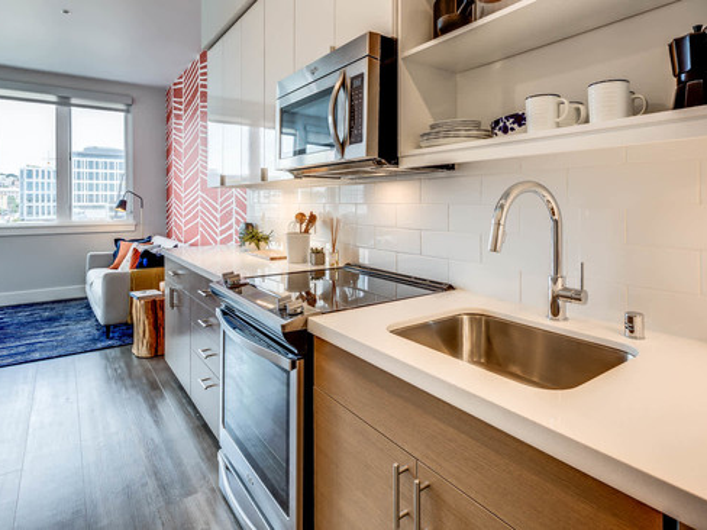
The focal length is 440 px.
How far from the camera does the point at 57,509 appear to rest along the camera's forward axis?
1.80 m

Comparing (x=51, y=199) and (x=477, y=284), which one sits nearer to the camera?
(x=477, y=284)

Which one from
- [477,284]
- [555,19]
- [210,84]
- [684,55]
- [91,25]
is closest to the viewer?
[684,55]

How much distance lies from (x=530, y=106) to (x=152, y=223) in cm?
615

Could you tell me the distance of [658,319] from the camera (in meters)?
1.05

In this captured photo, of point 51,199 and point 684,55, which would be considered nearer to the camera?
point 684,55

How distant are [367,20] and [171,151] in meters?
5.16

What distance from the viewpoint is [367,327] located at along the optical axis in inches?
44.4

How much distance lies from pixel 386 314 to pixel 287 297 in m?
0.31

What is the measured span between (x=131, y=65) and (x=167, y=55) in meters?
0.67

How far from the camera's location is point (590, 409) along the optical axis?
2.17 feet

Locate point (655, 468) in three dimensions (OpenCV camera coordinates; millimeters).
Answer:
(364, 245, 505)

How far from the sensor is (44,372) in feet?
10.8

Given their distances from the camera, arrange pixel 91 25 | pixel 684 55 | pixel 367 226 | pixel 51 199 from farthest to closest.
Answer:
pixel 51 199, pixel 91 25, pixel 367 226, pixel 684 55

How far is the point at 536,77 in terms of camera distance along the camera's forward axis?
131 cm

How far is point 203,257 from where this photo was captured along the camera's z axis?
267 centimetres

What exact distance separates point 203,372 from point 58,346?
7.69ft

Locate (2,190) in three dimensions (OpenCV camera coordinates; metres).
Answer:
(-4.18, -0.89, 5.52)

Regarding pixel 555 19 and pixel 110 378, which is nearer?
pixel 555 19

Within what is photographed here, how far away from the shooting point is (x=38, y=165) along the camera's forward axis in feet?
18.7

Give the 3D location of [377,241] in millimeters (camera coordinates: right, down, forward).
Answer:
(114, -110, 2020)

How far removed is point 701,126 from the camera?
2.38 ft

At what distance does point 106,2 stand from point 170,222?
3.05 m
